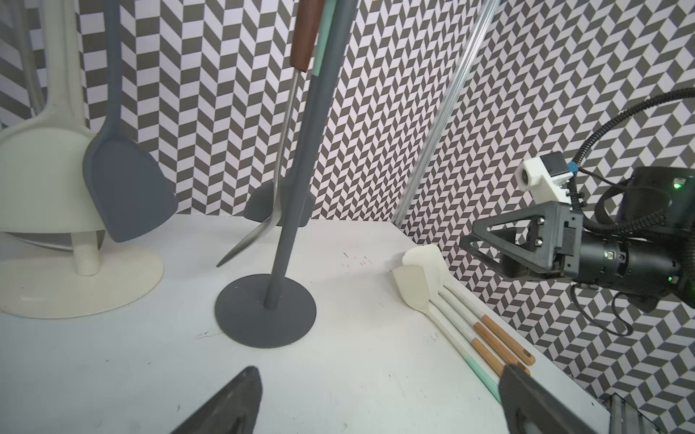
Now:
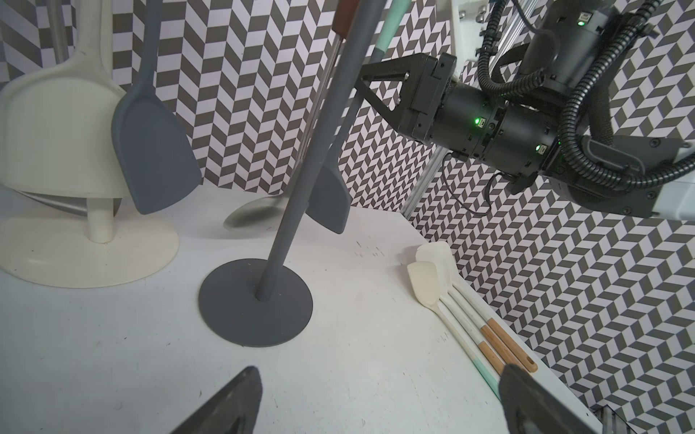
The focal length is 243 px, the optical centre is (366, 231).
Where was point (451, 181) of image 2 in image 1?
[436, 185]
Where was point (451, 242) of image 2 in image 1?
[443, 245]
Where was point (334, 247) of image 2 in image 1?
[321, 260]
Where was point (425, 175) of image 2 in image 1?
[411, 183]
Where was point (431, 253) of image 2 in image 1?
[418, 257]
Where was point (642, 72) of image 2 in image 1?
[598, 59]
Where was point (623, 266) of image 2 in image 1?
hidden
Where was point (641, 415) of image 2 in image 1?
[651, 400]
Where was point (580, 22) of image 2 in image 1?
moved
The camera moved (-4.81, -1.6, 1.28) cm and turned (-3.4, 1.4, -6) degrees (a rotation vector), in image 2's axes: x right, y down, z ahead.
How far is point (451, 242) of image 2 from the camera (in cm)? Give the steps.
Same point in image 1: (443, 245)
Lens distortion: small
Corrected for the turn = (443, 245) rotated by (3.4, -1.4, 6) degrees = (435, 238)
Disparity in x = 435 - 451 = -16 px
Pixels from centre = 435 - 366 = 69 px
Depth = (focal length * move right - pixels from centre * move ahead) / disparity = (243 * (-4.81) - 69 * 1.28) / (-16) = (-1168.83 - 88.32) / (-16) = -1257.15 / (-16) = 78.6 cm
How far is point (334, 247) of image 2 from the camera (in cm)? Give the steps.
Same point in image 1: (321, 260)
Lens distortion: small
Corrected for the turn = (321, 260) rotated by (3.4, -1.4, 6) degrees = (313, 240)
Disparity in x = 313 - 334 = -21 px
Pixels from centre = 313 - 366 = -53 px
Depth = (focal length * move right - pixels from centre * move ahead) / disparity = (243 * (-4.81) - (-53) * 1.28) / (-21) = (-1168.83 - (-67.84)) / (-21) = -1100.99 / (-21) = 52.4 cm
